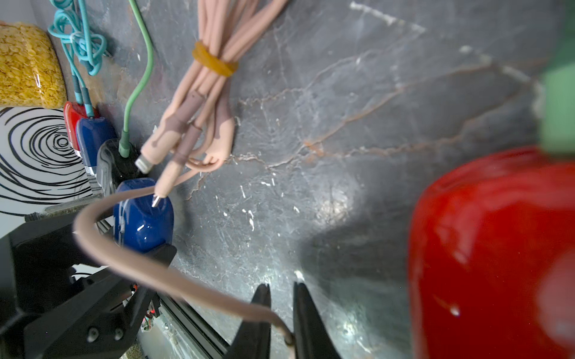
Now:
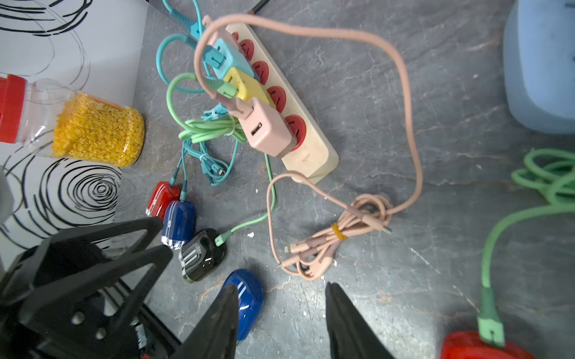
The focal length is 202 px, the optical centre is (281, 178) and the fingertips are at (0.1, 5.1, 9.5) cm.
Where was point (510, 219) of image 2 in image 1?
out of view
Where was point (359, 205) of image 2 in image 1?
out of view
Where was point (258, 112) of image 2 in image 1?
out of view
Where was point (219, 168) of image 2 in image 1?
[91, 45]
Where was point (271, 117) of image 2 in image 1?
out of view
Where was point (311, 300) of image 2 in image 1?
[227, 192]
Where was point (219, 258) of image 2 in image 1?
[130, 172]
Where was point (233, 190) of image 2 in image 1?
[124, 74]
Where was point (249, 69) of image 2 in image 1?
out of view
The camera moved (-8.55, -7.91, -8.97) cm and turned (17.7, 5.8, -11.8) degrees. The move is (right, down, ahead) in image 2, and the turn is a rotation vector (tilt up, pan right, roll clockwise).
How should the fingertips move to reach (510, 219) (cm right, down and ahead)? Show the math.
Match in image 1: out of view, so can't triangulate
Depth ≈ 13.2 cm
Right of the camera ≈ 15.1 cm
Down from the camera ≈ 2.5 cm
From the fingertips = (right, down, depth) − fingertips = (15.1, 2.5, 13.2) − (0.1, 5.1, 9.5) = (15.0, -2.6, 3.7) cm
Between the fingers? no
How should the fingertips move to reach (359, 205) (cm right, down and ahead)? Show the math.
Match in image 1: out of view, so can't triangulate
Depth ≈ 18.0 cm
Right of the camera ≈ 7.0 cm
Down from the camera ≈ 2.2 cm
From the fingertips = (right, down, depth) − fingertips = (7.0, 2.2, 18.0) − (0.1, 5.1, 9.5) = (6.9, -2.9, 8.5) cm
Between the fingers? no
